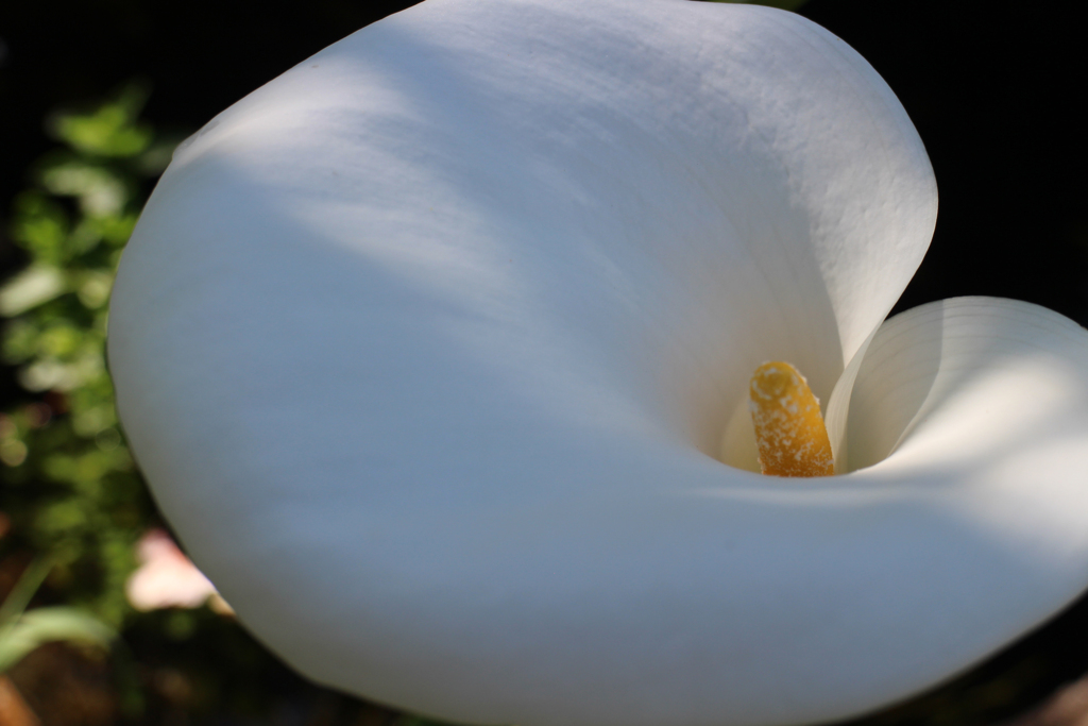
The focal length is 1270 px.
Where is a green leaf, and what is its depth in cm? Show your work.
Position in the image: (107, 127)
Edge pixels: (57, 137), (147, 124)
Apparent span = √((147 - 57)² + (137 - 124)²) = 91 px
Real span ≈ 3.0 cm
Distance = focal length · real span / apparent span = 1270 · 3.0 / 91 = 41.9 cm
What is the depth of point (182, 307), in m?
0.20
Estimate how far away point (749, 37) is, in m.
0.24
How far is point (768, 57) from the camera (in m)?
0.24
